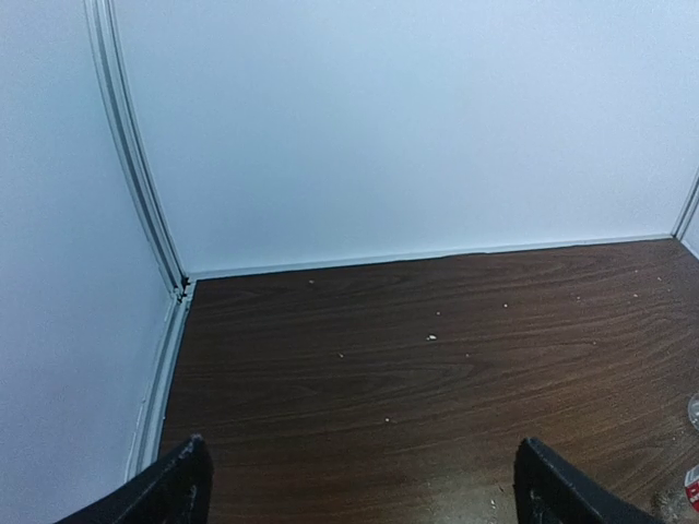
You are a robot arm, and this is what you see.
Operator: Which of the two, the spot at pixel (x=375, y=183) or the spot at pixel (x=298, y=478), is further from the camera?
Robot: The spot at pixel (x=375, y=183).
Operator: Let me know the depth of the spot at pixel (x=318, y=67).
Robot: 446 mm.
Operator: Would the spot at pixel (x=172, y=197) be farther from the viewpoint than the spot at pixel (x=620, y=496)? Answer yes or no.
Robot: Yes.
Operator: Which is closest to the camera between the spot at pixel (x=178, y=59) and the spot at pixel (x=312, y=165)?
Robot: The spot at pixel (x=178, y=59).
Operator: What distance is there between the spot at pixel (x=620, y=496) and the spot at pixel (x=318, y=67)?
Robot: 661 mm.
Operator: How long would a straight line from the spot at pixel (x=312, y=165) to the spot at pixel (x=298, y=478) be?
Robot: 425 mm.
